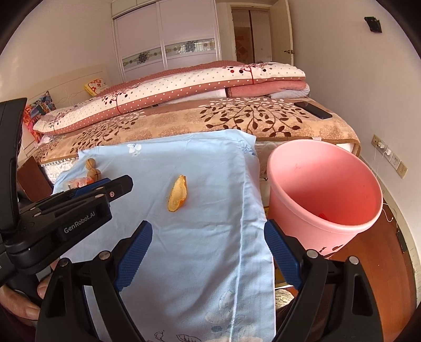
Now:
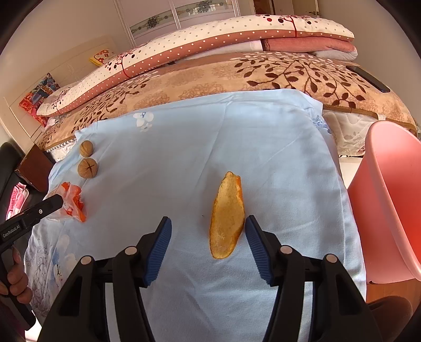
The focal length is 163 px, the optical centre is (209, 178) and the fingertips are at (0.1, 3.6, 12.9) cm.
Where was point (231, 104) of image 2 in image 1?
[190, 141]
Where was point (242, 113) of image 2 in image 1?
[196, 146]
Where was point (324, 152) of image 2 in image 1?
[240, 165]
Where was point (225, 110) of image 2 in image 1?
[186, 145]
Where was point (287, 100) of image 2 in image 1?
[228, 136]
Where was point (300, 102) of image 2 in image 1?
[236, 137]
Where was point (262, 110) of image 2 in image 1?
[208, 144]
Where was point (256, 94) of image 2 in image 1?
[208, 134]
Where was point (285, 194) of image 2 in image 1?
[212, 186]
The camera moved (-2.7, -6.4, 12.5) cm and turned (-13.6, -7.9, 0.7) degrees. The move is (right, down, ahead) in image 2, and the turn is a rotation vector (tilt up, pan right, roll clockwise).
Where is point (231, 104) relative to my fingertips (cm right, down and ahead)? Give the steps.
Match in image 1: (190, 141)
Lens distortion: too large to triangulate
Estimated depth ≈ 21.7 cm
Right of the camera ≈ 3.3 cm
Down from the camera ≈ -10.9 cm
Offset = (right, down, depth) − fingertips = (3.3, -10.9, 21.7) − (0.1, 3.6, 12.9) = (3.2, -14.5, 8.8) cm
Between the fingers? no
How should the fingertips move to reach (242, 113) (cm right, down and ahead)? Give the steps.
Match in image 1: (196, 146)
Lens distortion: too large to triangulate
Estimated depth ≈ 20.9 cm
Right of the camera ≈ 4.6 cm
Down from the camera ≈ -9.0 cm
Offset = (right, down, depth) − fingertips = (4.6, -9.0, 20.9) − (0.1, 3.6, 12.9) = (4.5, -12.6, 8.0) cm
Between the fingers? no
